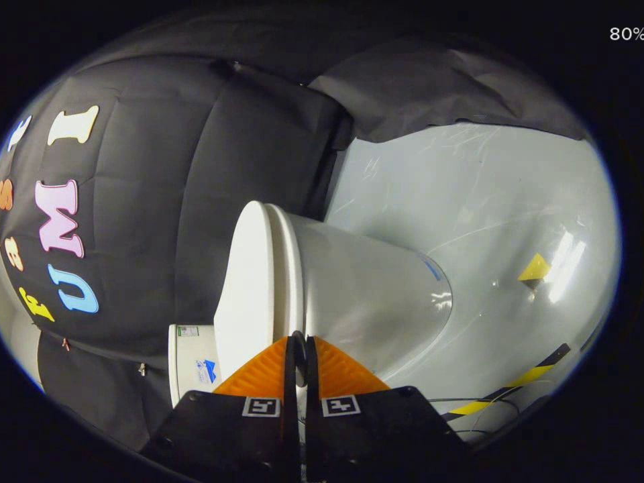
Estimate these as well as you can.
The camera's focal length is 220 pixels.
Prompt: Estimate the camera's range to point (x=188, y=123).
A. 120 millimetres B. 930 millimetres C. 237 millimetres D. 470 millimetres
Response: D

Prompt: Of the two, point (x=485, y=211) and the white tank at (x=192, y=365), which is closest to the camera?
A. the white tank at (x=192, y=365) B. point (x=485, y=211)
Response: B

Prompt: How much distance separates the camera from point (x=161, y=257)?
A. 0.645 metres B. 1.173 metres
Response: A

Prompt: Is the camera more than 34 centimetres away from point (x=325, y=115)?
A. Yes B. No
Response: A

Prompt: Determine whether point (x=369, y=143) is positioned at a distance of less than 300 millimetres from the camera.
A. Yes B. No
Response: B

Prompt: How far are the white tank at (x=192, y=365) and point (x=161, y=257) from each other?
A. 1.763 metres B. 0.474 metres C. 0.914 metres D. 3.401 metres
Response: B

